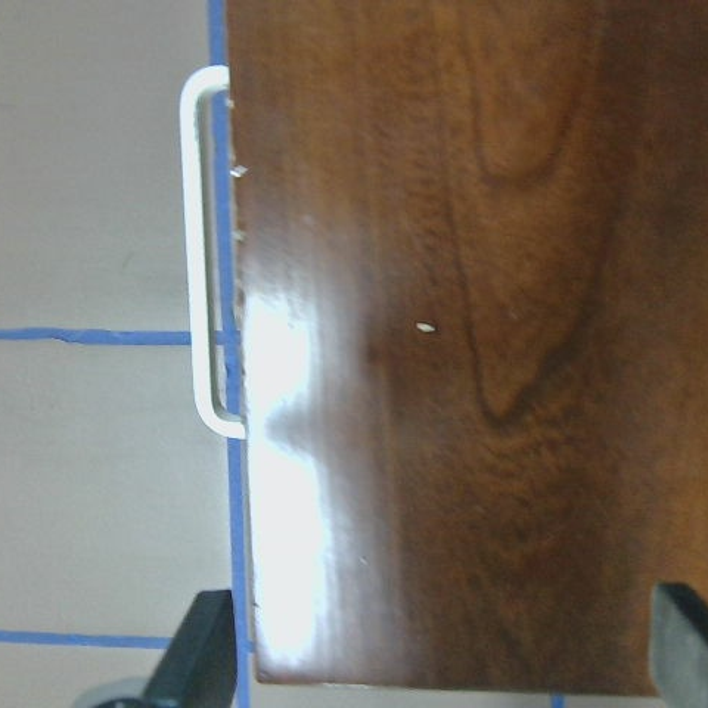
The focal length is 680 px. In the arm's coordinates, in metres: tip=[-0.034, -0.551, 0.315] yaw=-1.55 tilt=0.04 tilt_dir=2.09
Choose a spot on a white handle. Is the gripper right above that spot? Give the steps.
White handle: pixel (210, 80)
Where the gripper would land: (429, 466)
Offset right in the image ≈ -0.092 m
Offset up in the image ≈ 0.161 m
Image right, in the arm's axes = (cos(yaw), sin(yaw)) = (cos(-1.55), sin(-1.55)) = (0.021, -1.000)
Image up, in the arm's axes = (-sin(yaw), cos(yaw)) = (1.000, 0.021)
Move = offset right × image right + offset up × image up = -0.092 × (0.021, -1.000) + 0.161 × (1.000, 0.021) = (0.159, 0.095) m
Target = tip + move = (-0.034, -0.551) + (0.159, 0.095) = (0.125, -0.456) m
Length of the move = √(0.159² + 0.095²) = 0.185 m
Lined up (within 0.02 m)? 0.185 ≥ 0.02, so no
